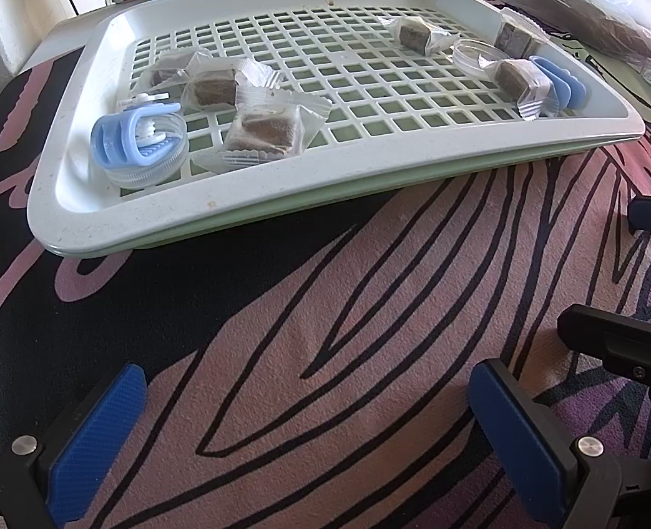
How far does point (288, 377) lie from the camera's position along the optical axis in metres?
0.12

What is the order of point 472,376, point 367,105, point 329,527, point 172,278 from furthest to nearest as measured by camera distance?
point 367,105
point 172,278
point 472,376
point 329,527

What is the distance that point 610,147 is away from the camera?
0.20 meters

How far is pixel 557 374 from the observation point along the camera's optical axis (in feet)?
0.38

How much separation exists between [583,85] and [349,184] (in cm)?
20.9

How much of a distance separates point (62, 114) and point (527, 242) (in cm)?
21.7

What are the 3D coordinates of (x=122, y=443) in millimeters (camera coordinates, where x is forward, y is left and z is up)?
(89, 56, -51)

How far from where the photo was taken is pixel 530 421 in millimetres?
77

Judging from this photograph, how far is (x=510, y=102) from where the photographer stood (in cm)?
19.3

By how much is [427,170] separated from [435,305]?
1.84 inches

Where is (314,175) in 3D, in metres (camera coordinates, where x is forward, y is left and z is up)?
(0.111, 0.003, 0.026)

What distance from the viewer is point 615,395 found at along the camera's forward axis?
110mm

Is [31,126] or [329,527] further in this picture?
[31,126]

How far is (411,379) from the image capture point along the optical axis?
11.6 centimetres

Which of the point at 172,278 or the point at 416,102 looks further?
the point at 416,102

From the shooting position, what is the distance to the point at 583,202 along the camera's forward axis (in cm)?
16.6

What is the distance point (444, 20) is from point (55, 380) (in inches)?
14.39

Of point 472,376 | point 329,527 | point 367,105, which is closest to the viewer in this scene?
point 329,527

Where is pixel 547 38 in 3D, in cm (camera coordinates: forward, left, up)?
(21.2, -16.7, 16.4)

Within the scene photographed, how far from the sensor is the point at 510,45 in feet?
0.71

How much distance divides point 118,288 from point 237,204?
0.207 ft

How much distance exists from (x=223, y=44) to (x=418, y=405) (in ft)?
0.81

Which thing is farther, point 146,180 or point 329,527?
point 146,180
